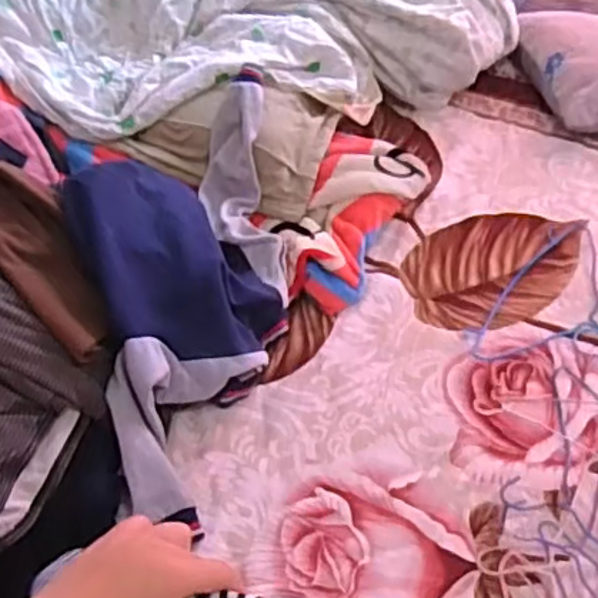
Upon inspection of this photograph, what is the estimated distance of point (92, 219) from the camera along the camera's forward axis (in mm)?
1173

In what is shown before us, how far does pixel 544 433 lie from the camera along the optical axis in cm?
120.4

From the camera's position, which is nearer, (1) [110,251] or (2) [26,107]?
(1) [110,251]

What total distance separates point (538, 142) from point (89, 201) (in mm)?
941

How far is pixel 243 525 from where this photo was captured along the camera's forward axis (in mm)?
1083

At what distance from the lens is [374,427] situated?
1.193 meters

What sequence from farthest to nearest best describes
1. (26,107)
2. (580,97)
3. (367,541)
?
(580,97)
(26,107)
(367,541)

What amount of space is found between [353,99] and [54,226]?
66.1 centimetres

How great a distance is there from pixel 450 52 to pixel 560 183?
0.346m

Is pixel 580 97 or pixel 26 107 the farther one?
pixel 580 97

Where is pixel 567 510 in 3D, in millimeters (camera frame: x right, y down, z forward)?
(374, 297, 1109)

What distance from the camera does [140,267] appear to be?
3.840ft

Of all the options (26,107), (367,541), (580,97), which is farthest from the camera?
(580,97)

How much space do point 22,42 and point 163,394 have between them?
89.1 centimetres

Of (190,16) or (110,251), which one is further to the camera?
(190,16)

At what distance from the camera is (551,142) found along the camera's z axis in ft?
5.459

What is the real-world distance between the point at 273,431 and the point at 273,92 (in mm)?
639

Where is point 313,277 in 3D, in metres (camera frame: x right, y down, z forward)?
(0.022, -0.033, 1.341)

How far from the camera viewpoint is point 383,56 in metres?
1.645

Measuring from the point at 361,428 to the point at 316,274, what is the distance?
11.34 inches

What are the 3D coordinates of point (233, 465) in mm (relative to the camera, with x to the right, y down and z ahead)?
(-98, 247, 1157)

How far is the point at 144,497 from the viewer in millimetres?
1042

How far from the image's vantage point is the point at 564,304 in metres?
1.370
